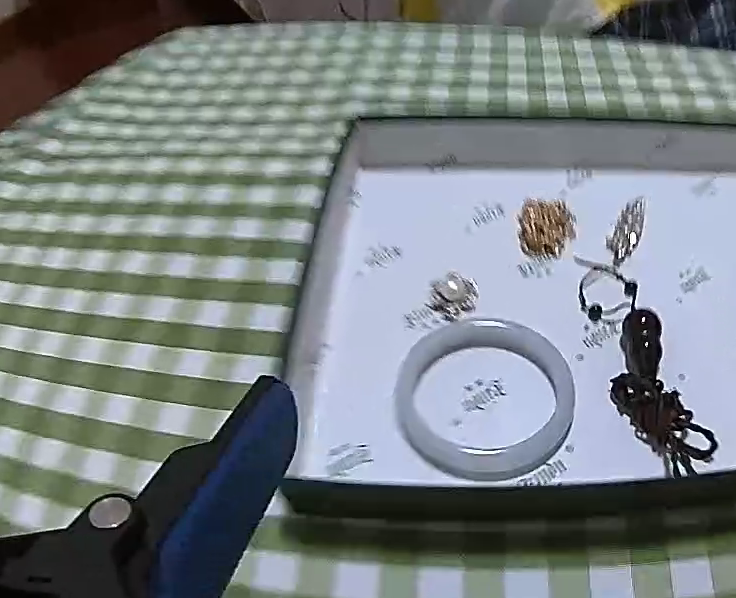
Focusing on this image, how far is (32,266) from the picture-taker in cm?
32.4

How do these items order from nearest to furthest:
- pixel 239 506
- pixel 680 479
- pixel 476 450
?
1. pixel 239 506
2. pixel 680 479
3. pixel 476 450

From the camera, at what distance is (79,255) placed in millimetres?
325

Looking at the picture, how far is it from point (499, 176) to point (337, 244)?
0.100 meters

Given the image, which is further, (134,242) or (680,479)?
(134,242)

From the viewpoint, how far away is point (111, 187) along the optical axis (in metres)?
0.365

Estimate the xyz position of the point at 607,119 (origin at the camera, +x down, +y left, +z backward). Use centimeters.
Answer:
(-9.7, -12.8, -30.5)

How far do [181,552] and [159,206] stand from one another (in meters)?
0.296

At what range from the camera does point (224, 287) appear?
297 millimetres

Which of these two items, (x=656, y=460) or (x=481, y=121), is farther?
(x=481, y=121)

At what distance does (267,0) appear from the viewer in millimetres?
1143

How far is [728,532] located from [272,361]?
19.4cm

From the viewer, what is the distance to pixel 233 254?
312 mm

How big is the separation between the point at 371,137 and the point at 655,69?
0.261 m

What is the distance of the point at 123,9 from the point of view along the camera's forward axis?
72.29 inches

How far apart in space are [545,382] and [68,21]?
2105 millimetres

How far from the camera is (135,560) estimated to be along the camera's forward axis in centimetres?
7.8

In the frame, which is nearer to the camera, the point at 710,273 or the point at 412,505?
the point at 412,505

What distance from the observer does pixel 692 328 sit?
0.798ft

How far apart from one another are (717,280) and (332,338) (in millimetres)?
181

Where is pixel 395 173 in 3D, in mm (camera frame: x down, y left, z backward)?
(-69, -15, -337)

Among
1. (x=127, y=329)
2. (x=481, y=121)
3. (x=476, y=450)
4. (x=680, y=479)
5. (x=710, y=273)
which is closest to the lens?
(x=680, y=479)

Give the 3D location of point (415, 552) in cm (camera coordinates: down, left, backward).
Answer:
(8.8, -1.2, -20.2)
